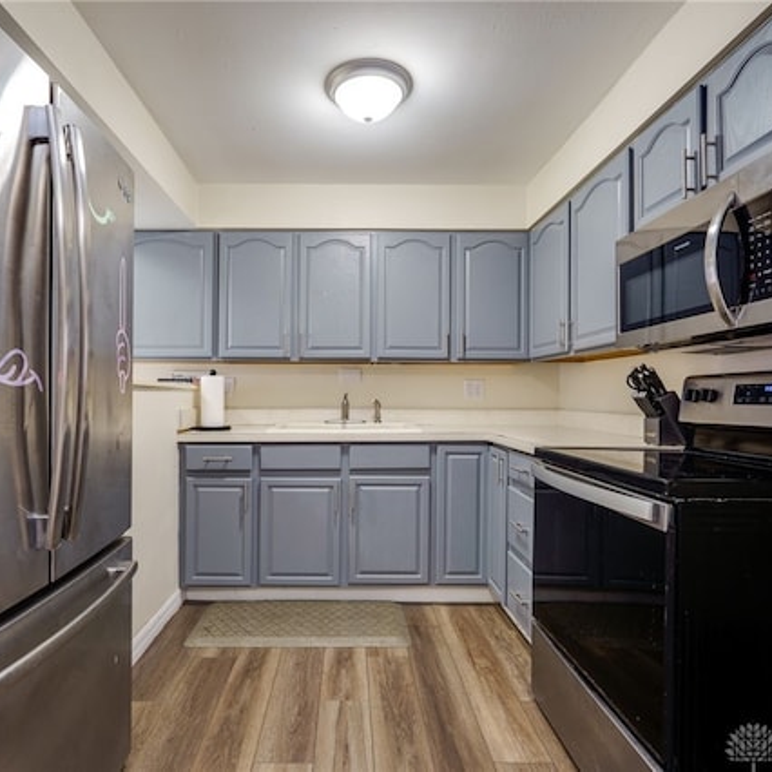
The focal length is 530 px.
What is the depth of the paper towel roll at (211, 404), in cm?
291.4
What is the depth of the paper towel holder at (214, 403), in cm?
290.8
